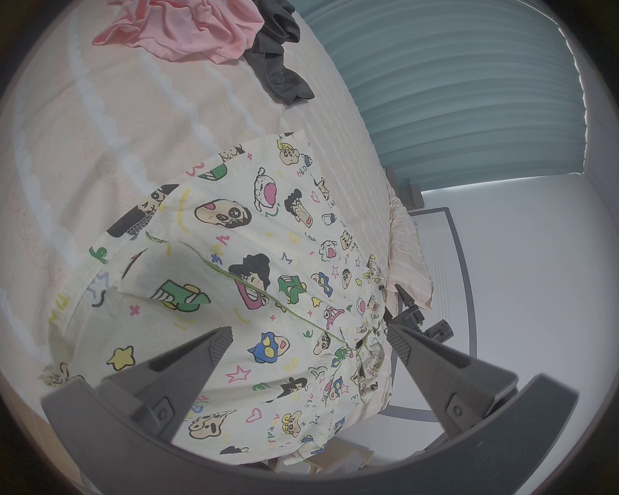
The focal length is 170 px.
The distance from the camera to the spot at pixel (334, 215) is 32.0 centimeters.
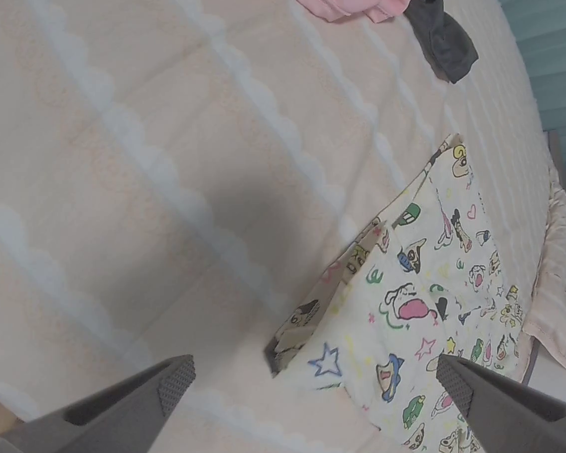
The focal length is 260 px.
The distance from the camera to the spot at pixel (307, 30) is 17.2 centimeters.
